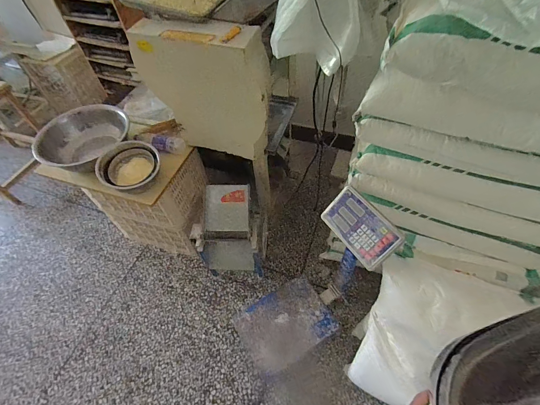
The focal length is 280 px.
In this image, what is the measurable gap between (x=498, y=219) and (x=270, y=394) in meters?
1.10

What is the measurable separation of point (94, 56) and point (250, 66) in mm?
1730

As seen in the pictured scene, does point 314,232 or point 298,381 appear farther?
point 314,232

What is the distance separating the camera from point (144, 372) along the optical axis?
4.180 ft

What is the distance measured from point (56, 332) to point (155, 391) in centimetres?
62.5

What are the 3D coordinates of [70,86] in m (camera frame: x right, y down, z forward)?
(-1.600, -0.934, 2.243)

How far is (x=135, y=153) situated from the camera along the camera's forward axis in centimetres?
111.4

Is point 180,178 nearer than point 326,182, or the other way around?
point 180,178

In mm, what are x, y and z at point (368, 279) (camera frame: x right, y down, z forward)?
(523, 407, 1485)

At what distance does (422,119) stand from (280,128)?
2.436 ft

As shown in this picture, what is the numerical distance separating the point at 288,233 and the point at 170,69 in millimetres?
1058

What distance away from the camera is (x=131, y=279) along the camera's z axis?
1549 millimetres

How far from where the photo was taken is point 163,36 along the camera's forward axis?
854mm

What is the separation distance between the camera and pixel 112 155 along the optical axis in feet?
3.54

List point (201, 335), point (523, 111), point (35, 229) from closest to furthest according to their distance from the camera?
point (523, 111) → point (201, 335) → point (35, 229)

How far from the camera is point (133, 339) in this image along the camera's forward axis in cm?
136.1

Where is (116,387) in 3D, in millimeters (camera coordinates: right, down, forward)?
(-680, 820, 1241)

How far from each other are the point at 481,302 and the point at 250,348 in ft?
3.04

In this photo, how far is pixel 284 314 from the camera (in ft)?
4.29

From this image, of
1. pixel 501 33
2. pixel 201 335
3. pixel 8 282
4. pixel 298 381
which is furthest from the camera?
pixel 8 282

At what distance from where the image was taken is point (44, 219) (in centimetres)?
185.7

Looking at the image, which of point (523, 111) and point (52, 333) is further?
point (52, 333)

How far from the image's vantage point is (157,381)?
1252 mm
